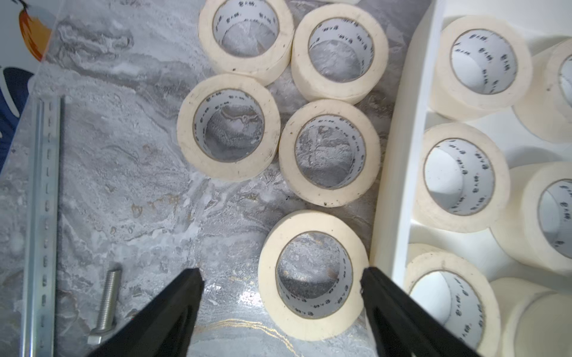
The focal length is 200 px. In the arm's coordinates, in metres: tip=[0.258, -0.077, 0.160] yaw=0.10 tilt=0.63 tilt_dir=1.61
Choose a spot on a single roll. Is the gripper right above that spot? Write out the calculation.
Single roll: pixel (312, 220)
Going straight down, the gripper lands at: (276, 238)
Error right in the picture ≈ 0.039 m
Error up in the picture ≈ 0.016 m
Picture right, in the arm's axes = (cos(yaw), sin(yaw)) = (cos(0.10), sin(0.10)) = (0.995, 0.100)
Picture up, in the arm's axes = (-sin(yaw), cos(yaw)) = (-0.100, 0.995)
Move = error right · picture right + error up · picture up = 0.039 · (0.995, 0.100) + 0.016 · (-0.100, 0.995) = (0.037, 0.020) m
Goal = tip + move = (0.258, -0.077) + (0.037, 0.020) = (0.295, -0.057) m
Length of the move = √(0.037² + 0.020²) = 0.042 m
Lined up (within 0.02 m)? 0.042 ≥ 0.02, so no
